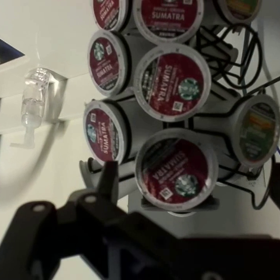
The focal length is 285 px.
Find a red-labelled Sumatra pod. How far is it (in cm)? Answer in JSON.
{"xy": [177, 172], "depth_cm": 16.8}
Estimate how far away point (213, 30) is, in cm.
24.9
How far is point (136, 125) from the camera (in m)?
0.192
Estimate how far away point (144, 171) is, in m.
0.171
